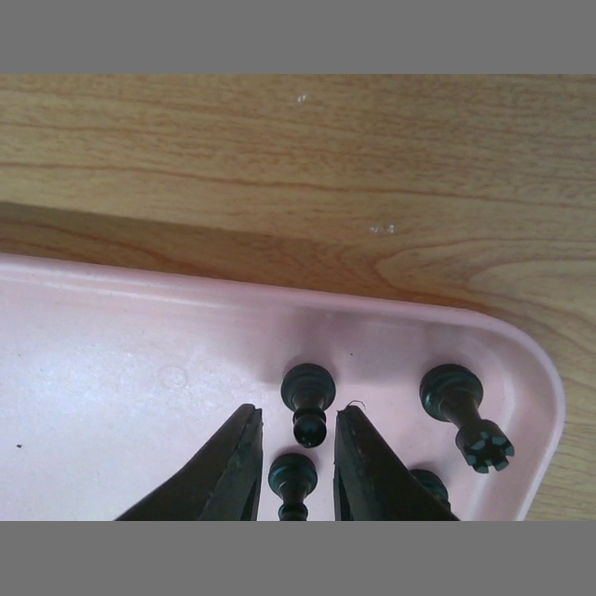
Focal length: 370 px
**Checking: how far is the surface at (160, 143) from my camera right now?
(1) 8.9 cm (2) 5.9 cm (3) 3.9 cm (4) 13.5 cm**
(1) 8.9 cm

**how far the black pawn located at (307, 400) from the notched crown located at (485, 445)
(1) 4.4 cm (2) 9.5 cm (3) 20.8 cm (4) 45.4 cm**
(1) 4.4 cm

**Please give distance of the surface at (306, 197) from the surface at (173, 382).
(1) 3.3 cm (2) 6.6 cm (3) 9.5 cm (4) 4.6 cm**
(2) 6.6 cm

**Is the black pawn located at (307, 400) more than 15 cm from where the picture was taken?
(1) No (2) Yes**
(1) No

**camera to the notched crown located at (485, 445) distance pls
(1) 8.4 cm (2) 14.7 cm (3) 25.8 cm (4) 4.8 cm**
(1) 8.4 cm

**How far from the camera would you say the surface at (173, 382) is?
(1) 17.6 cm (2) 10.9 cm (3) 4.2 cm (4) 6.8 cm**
(2) 10.9 cm

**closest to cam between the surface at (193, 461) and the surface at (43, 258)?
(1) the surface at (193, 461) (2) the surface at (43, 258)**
(1) the surface at (193, 461)

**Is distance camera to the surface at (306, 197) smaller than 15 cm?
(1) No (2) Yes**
(2) Yes

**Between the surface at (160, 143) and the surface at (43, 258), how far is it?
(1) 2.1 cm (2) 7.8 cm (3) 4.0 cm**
(3) 4.0 cm

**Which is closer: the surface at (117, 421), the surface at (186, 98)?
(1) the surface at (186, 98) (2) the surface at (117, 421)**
(1) the surface at (186, 98)

